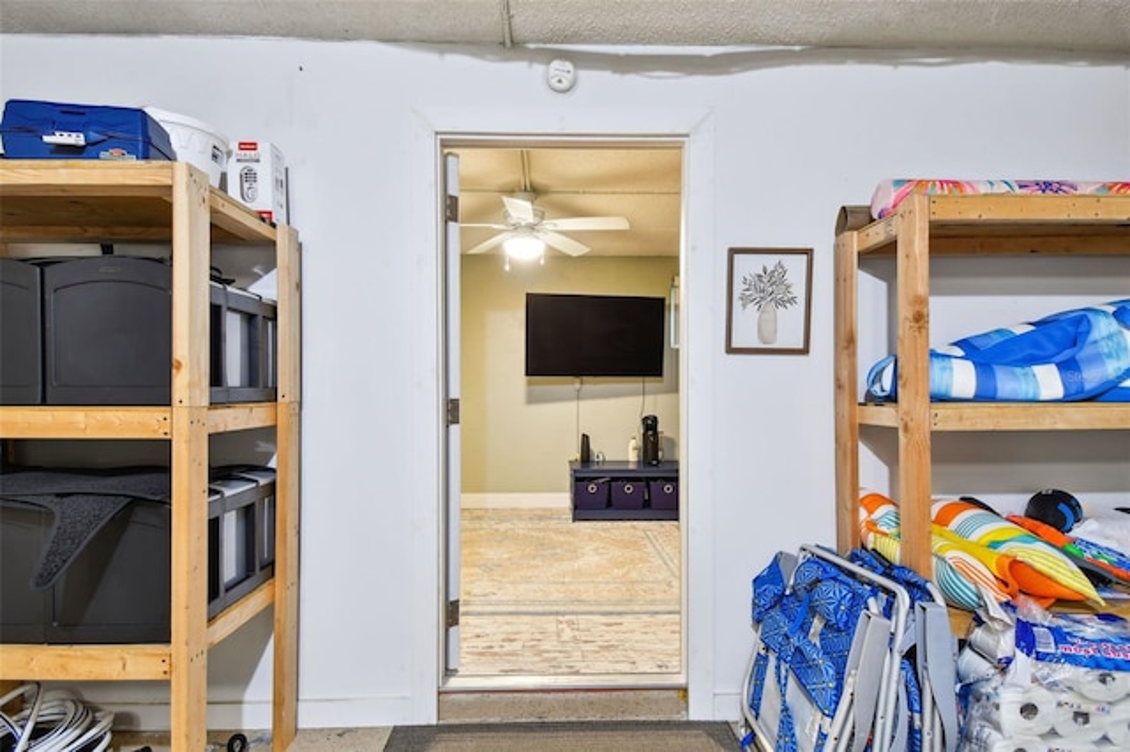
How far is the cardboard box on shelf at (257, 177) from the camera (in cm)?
183.3
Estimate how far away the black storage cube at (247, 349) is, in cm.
174.3
